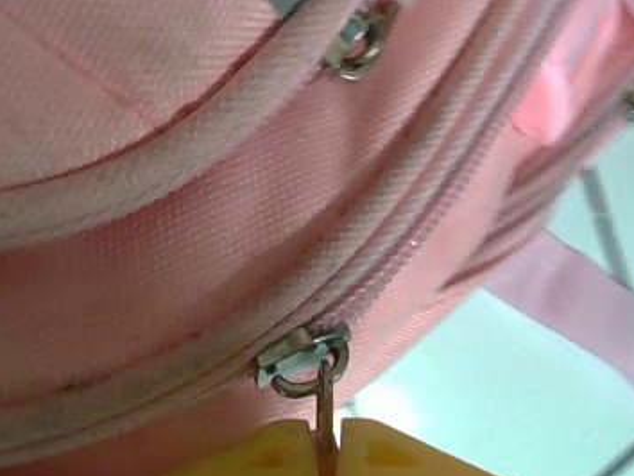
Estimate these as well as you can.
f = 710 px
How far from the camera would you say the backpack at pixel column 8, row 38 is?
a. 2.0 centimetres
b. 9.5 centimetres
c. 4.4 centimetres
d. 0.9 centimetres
b
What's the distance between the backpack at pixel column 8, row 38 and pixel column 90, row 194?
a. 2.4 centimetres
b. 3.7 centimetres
a
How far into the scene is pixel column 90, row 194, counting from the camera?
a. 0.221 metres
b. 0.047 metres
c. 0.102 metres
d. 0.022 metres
c
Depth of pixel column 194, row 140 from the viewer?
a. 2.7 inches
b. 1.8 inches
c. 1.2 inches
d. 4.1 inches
d
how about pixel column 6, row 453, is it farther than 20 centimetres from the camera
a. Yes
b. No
b
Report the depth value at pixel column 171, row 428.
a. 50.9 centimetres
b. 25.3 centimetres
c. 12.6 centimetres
c
